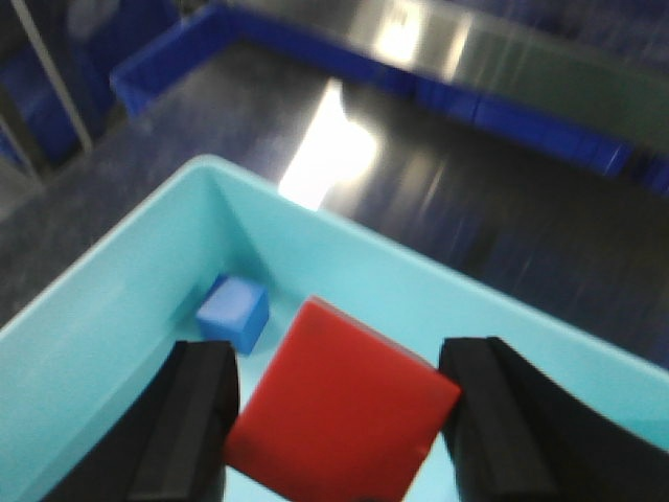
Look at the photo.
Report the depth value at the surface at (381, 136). Around 49.2 centimetres.
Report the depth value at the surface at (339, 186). Around 45.0 centimetres.
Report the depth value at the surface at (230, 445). Around 10.0 centimetres.
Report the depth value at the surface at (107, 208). Around 43.0 centimetres.
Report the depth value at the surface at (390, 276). Around 29.3 centimetres.
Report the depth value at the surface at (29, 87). Around 143.0 centimetres.
